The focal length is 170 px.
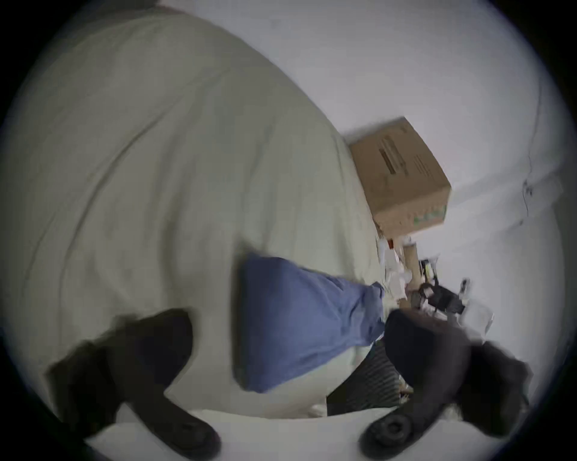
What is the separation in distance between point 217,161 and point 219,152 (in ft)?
0.052

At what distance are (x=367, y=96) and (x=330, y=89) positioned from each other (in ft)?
0.754

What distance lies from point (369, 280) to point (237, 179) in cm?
53.4

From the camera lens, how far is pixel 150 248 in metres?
0.110

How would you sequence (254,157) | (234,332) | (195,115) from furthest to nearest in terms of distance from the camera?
(254,157) > (195,115) > (234,332)

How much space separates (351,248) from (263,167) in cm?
33.1

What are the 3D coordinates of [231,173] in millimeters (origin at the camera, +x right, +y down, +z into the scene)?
(-73, -74, 201)

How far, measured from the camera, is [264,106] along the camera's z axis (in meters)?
0.320

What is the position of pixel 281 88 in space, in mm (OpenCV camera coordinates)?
(-25, -495, 455)

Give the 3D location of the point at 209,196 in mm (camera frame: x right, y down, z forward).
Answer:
(-85, -38, 169)

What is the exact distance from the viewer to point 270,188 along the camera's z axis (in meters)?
0.253

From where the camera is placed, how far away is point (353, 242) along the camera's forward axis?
1.592 feet

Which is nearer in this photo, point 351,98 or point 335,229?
point 335,229

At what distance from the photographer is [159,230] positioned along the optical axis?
120mm

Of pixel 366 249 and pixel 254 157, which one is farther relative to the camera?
pixel 366 249

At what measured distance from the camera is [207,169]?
0.174m

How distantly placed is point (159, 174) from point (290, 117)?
40.4 centimetres

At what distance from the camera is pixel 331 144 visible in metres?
0.666

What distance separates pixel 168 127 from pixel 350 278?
45.9cm

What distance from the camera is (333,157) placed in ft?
2.007

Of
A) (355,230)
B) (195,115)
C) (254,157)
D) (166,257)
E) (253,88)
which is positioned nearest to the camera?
(166,257)

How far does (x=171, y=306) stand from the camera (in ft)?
0.356

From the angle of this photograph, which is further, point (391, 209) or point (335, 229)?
point (391, 209)
